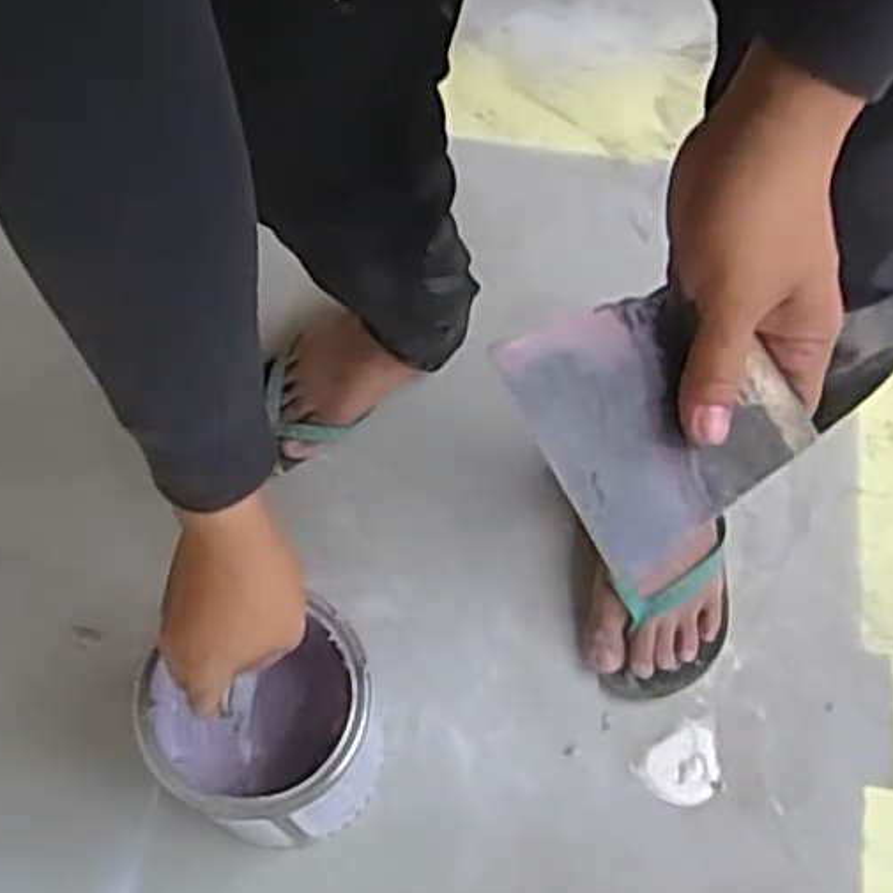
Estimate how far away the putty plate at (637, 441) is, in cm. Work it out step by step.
Opposite edges: (528, 332), (668, 586)
True span ≈ 12.1 cm
Span in pixels = √((668 - 528)² + (586 - 332)²) = 290 px
Focal length ≈ 1020 px
Distance from the camera = focal length · true span / span in pixels = 1020 · 12.1 / 290 = 42.6 cm
